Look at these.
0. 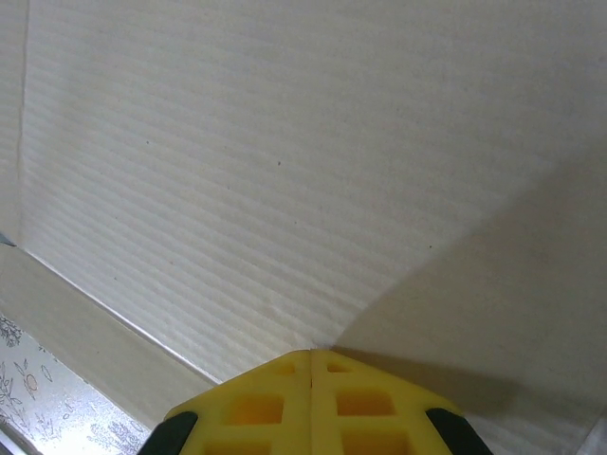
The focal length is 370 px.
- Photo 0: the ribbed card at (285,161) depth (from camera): 91 millimeters
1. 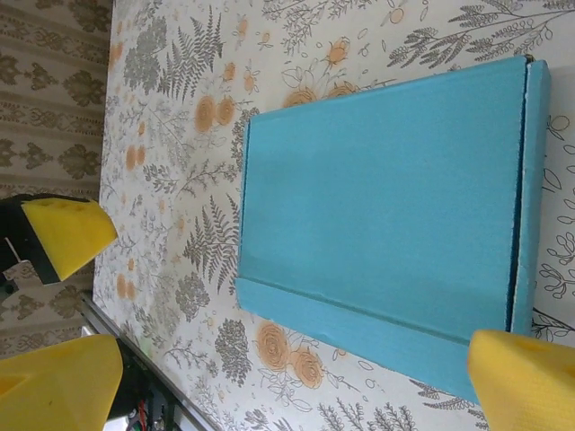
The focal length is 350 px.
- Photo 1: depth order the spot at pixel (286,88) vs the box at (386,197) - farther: the spot at pixel (286,88)
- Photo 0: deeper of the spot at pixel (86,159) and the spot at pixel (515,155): the spot at pixel (86,159)
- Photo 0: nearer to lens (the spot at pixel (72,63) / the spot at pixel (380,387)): the spot at pixel (380,387)
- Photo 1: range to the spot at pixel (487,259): 155 millimeters
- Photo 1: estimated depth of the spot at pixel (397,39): 221 millimeters
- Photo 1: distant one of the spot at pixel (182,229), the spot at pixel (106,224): the spot at pixel (182,229)
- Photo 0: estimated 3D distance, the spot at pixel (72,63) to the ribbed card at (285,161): 86 millimeters
